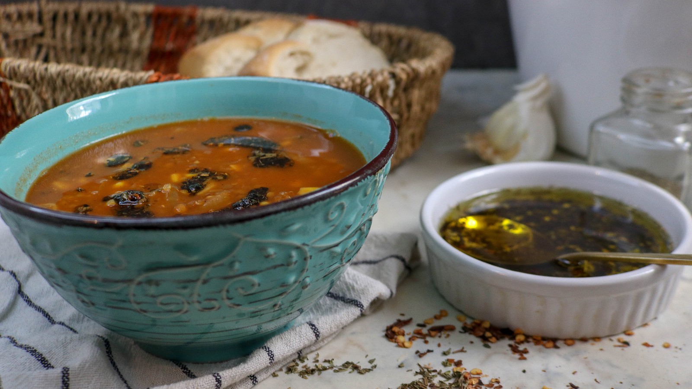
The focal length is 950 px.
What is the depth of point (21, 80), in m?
0.45
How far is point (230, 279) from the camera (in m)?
0.28
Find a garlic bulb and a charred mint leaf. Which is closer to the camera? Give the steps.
Garlic bulb: pixel (519, 126), depth ≈ 48.5 cm
Charred mint leaf: pixel (242, 142), depth ≈ 34.2 cm
Depths: 34.2 < 48.5
Closer: charred mint leaf
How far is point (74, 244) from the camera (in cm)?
27.2
